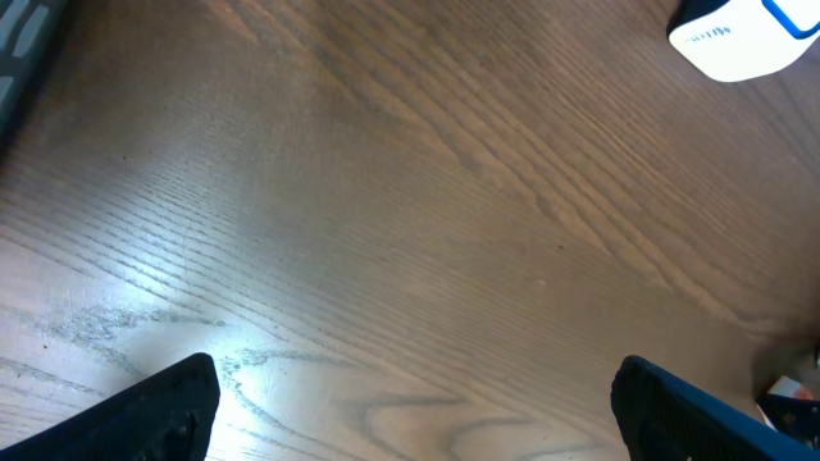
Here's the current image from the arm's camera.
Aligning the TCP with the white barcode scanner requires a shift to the right.
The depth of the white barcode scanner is 0.319m.
